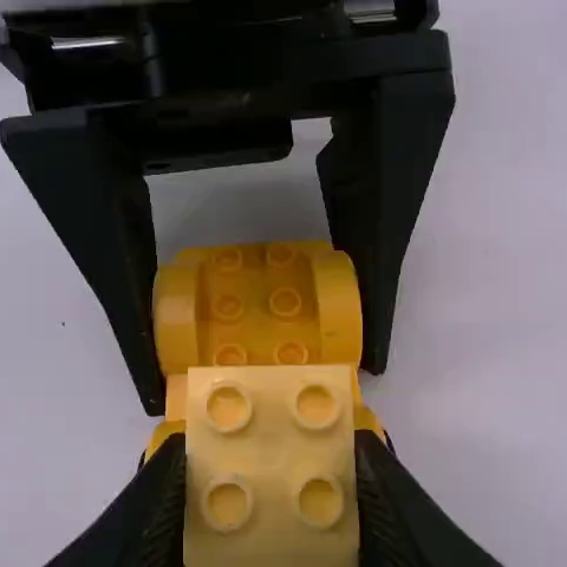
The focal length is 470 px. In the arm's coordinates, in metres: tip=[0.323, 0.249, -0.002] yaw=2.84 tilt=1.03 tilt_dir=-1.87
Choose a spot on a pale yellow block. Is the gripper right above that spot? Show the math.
Pale yellow block: at (273, 467)
Where the gripper would land: (277, 458)
Error right in the picture: about -0.001 m
Error up in the picture: about -0.003 m
Picture right, in the arm's axes = (cos(yaw), sin(yaw)) = (cos(2.84), sin(2.84)) = (-0.955, 0.297)
Picture up, in the arm's axes = (-sin(yaw), cos(yaw)) = (-0.297, -0.955)
Move = error right * picture right + error up * picture up = -0.001 * (-0.955, 0.297) + (-0.003) * (-0.297, -0.955) = (0.002, 0.003) m
Target = tip + move = (0.323, 0.249) + (0.002, 0.003) = (0.325, 0.252) m
Length of the move = sqrt(0.002^2 + 0.003^2) = 0.004 m
Lined up (within 0.02 m)? 0.004 < 0.02, so yes
